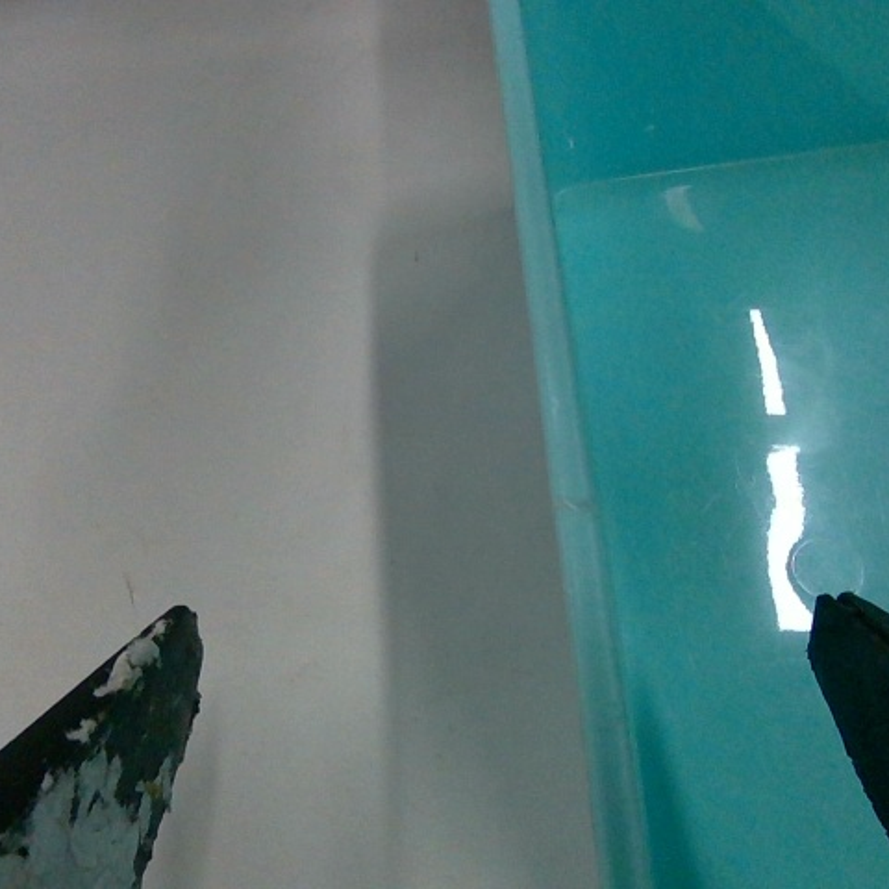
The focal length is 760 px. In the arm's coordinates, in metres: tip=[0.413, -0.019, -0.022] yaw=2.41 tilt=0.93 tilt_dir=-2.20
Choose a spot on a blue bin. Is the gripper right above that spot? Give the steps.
Blue bin: at (769, 189)
Where the gripper would land: (531, 685)
Error right in the image ≈ 0.072 m
Error up in the image ≈ 0.125 m
Image right, in the arm's axes = (cos(yaw), sin(yaw)) = (cos(2.41), sin(2.41)) = (-0.744, 0.668)
Image up, in the arm's axes = (-sin(yaw), cos(yaw)) = (-0.668, -0.744)
Move = error right × image right + error up × image up = 0.072 × (-0.744, 0.668) + 0.125 × (-0.668, -0.744) = (-0.137, -0.045) m
Target = tip + move = (0.413, -0.019) + (-0.137, -0.045) = (0.276, -0.064) m
Distance to move = √((-0.137)² + (-0.045)²) = 0.144 m
Lined up (within 0.02 m)? 0.144 ≥ 0.02, so no
